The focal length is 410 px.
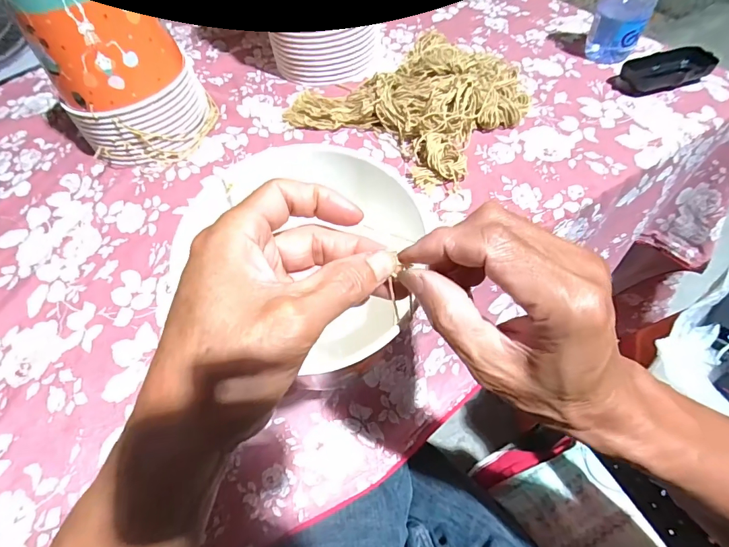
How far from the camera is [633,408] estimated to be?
210 mm

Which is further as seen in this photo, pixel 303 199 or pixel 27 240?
pixel 27 240

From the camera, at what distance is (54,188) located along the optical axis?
0.526 metres

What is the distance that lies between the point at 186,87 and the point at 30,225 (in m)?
0.252

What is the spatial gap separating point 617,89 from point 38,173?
77.8 cm

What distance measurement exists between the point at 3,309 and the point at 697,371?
2.761 feet

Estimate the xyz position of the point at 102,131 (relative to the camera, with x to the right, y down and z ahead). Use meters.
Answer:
(-0.318, -0.172, 0.501)

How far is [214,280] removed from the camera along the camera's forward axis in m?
0.170

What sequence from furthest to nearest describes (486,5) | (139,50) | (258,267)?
(486,5) → (139,50) → (258,267)

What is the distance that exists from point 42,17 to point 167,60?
121 mm

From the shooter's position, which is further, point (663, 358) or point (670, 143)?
point (663, 358)

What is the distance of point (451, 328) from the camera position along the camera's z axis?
198 millimetres

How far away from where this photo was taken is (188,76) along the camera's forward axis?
0.542 metres

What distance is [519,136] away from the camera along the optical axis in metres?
0.510

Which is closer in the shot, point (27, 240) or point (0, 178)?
point (27, 240)

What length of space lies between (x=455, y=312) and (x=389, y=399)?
284 millimetres

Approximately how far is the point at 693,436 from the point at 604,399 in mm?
69

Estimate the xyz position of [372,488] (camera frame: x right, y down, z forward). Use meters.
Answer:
(0.008, 0.214, 0.410)

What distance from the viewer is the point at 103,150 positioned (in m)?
0.522

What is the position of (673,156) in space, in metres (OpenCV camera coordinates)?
(0.365, -0.138, 0.485)

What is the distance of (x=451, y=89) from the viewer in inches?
19.76

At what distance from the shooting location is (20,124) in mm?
615

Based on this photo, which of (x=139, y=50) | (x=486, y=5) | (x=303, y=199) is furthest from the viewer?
(x=486, y=5)
